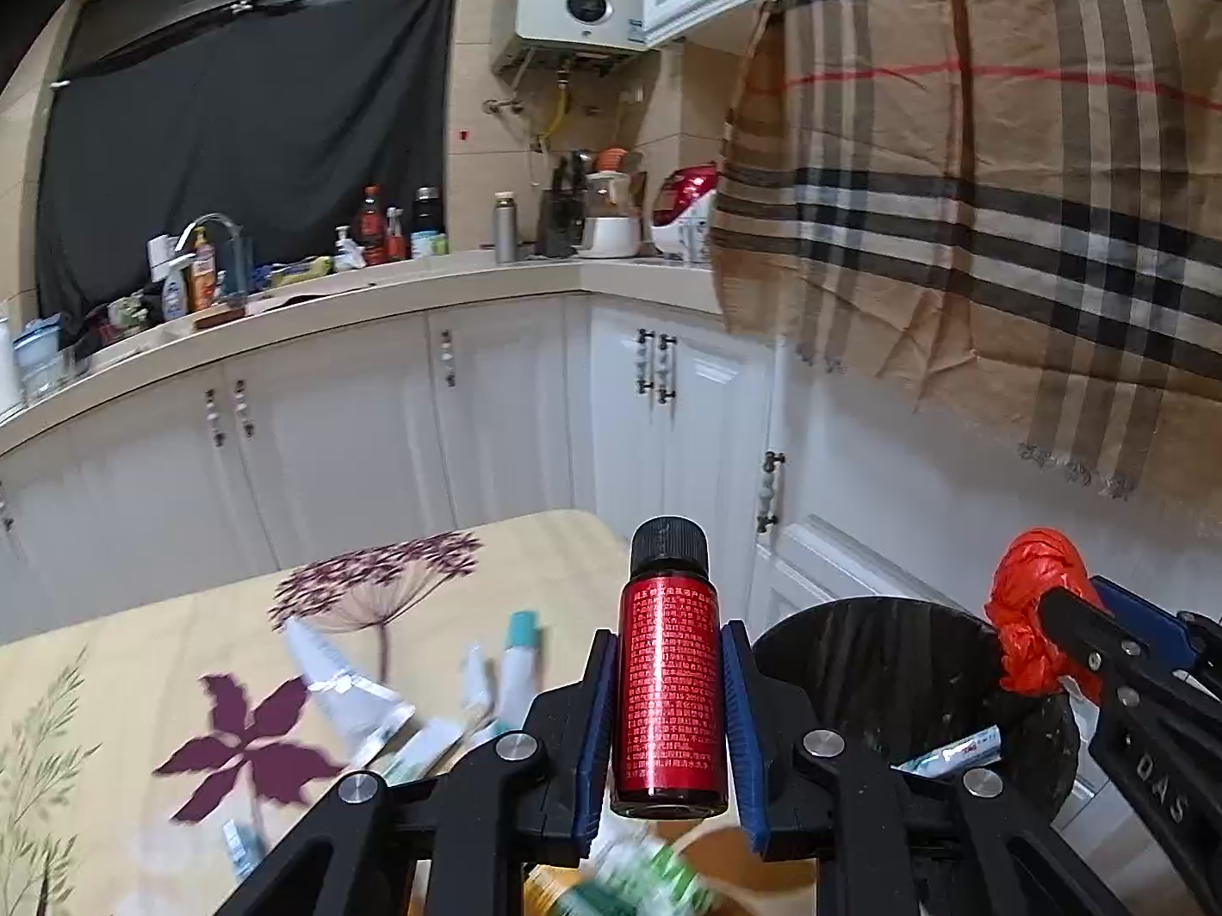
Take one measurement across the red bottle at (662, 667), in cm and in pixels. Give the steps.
Real size ≈ 2.1 cm
Endpoints: (618, 667), (719, 667)
Size in pixels = 719 - 618 = 101 px
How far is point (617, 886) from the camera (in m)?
0.15
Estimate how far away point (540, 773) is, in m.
0.07
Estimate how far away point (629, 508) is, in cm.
115.4
